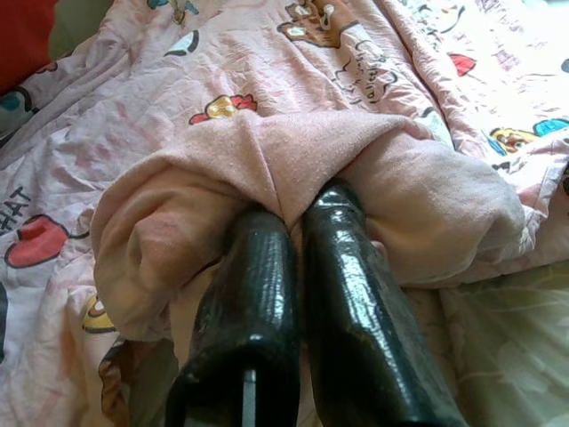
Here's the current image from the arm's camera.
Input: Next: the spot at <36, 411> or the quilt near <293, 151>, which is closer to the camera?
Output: the quilt near <293, 151>
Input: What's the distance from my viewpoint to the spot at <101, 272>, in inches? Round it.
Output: 5in
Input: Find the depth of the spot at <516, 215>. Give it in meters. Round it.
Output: 0.10m
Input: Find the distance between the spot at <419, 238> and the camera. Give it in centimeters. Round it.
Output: 10cm
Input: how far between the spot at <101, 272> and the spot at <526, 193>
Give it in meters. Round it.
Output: 0.34m
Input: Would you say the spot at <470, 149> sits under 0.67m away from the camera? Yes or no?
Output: yes
